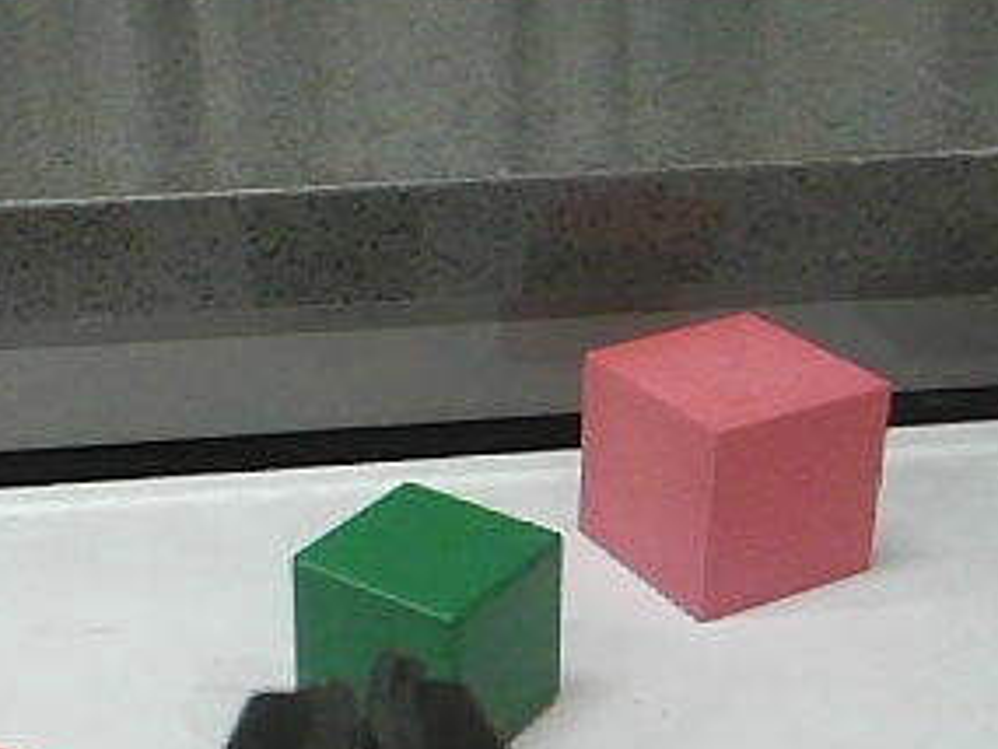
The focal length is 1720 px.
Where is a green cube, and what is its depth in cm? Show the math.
Pixel: (432, 600)
Edge pixels: (296, 568), (557, 634)
Apparent size = sqrt((557 - 296)^2 + (634 - 568)^2) = 269 px
Actual size: about 6.6 cm
Depth = focal length * actual size / apparent size = 1720 * 6.6 / 269 = 42.2 cm
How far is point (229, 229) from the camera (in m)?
0.51
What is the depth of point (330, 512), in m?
0.53
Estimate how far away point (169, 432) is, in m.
0.55
